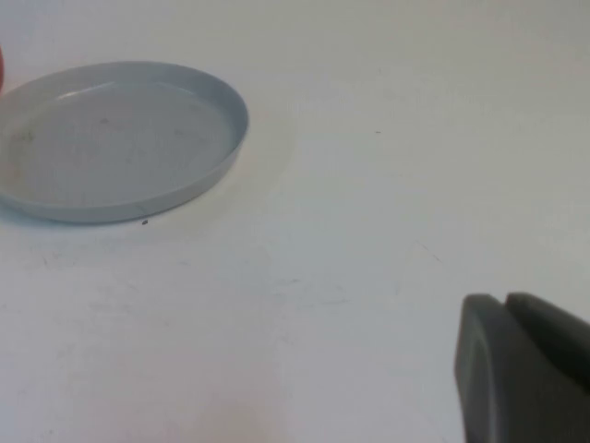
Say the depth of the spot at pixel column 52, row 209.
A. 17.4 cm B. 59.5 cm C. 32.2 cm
C
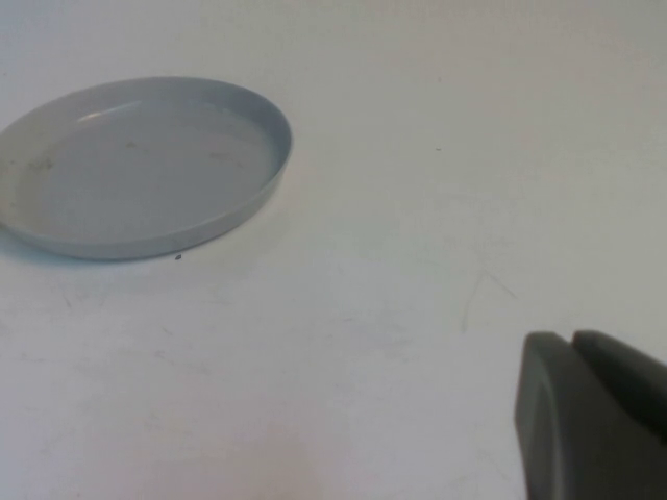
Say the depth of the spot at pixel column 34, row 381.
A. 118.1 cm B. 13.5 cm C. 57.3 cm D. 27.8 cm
D
